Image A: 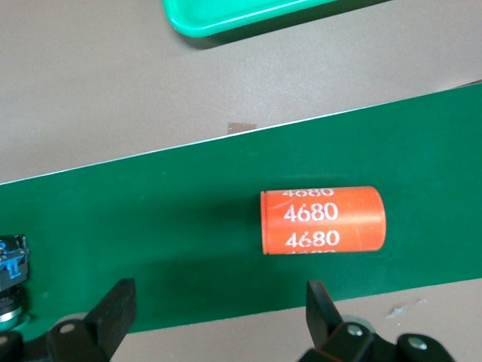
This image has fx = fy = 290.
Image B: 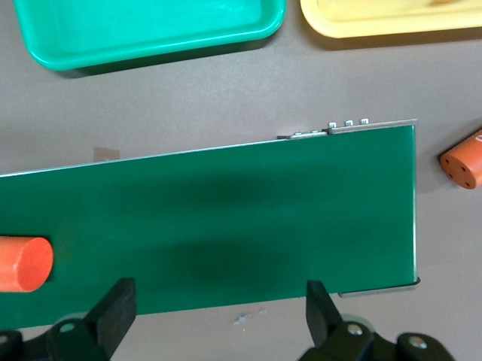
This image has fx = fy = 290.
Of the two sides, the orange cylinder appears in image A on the right.
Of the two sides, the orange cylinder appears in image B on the left.
